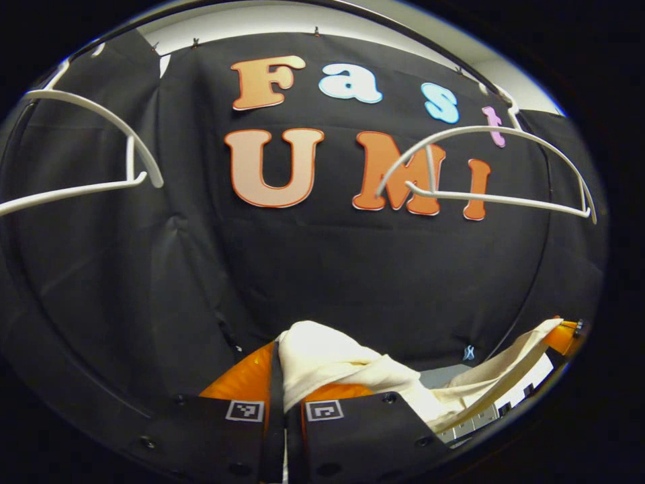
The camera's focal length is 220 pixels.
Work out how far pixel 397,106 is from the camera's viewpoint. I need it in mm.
Depth: 612 mm.
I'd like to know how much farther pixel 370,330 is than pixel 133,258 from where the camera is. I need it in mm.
I'd say 402 mm.
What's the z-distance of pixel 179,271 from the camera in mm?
667 mm or so.
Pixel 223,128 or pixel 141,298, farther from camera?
Pixel 223,128 is more distant.
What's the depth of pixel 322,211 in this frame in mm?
It's 720 mm away.
